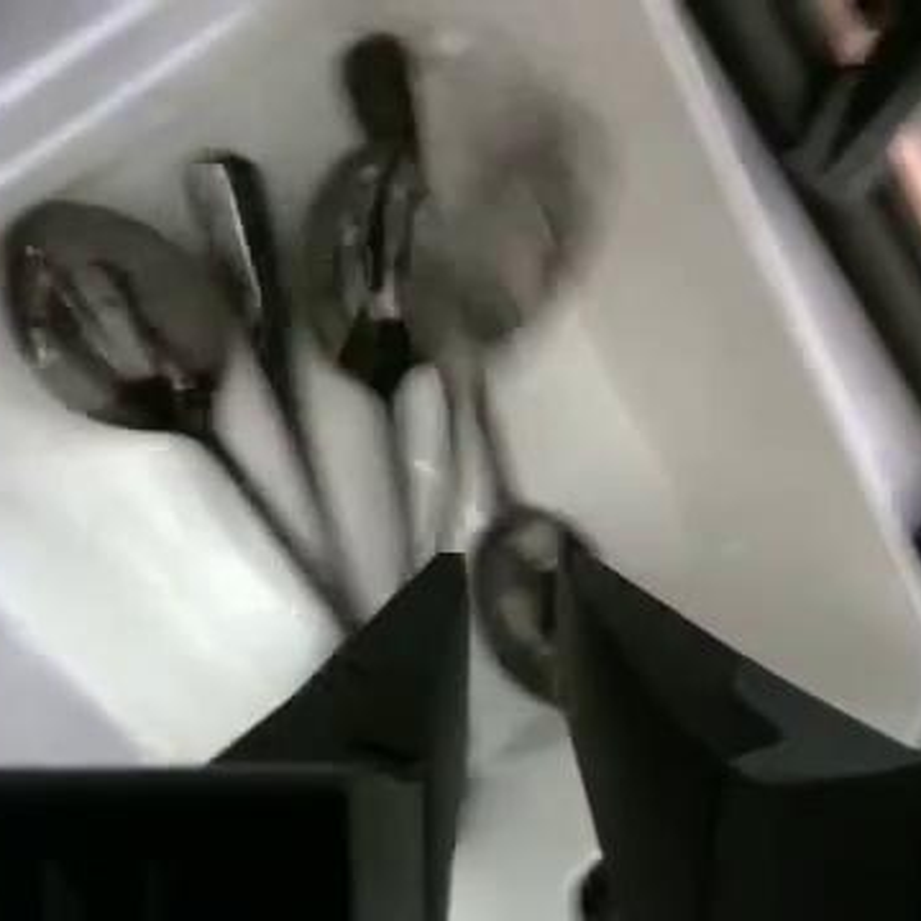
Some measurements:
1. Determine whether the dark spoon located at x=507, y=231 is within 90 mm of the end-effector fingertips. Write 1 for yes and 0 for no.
0
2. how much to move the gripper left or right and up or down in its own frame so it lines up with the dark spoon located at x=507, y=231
right: 3 mm; up: 36 mm
